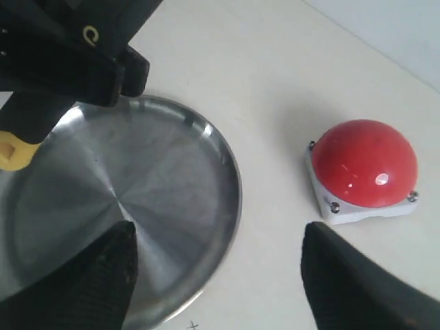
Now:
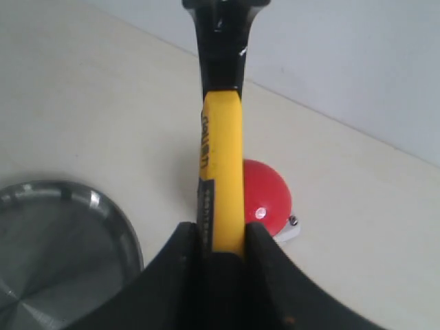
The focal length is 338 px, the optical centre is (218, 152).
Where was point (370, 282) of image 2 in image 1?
out of view
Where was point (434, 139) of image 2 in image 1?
out of view
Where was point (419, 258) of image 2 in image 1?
out of view
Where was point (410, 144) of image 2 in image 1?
out of view
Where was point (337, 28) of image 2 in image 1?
out of view
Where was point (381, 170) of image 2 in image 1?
out of view
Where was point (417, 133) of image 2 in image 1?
out of view
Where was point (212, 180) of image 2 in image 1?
moved
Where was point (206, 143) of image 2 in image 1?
moved
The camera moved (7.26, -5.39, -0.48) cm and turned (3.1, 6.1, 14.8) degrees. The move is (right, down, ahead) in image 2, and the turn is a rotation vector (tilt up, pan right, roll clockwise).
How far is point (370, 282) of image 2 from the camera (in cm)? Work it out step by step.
Same point in image 1: out of view, so can't triangulate
Estimated depth ≈ 32.6 cm
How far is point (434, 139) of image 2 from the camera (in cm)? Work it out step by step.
Same point in image 1: out of view, so can't triangulate
Estimated depth ≈ 36.5 cm
